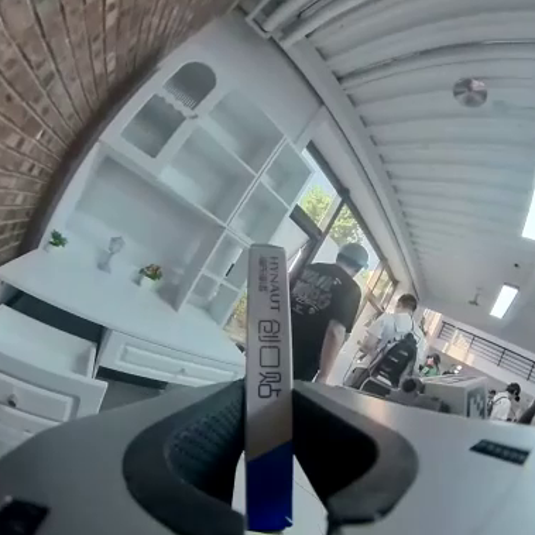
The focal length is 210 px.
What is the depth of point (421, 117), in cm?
130.1
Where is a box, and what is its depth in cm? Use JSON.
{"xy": [268, 373], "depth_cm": 9.6}
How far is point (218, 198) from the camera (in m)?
1.25
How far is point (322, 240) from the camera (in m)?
2.30
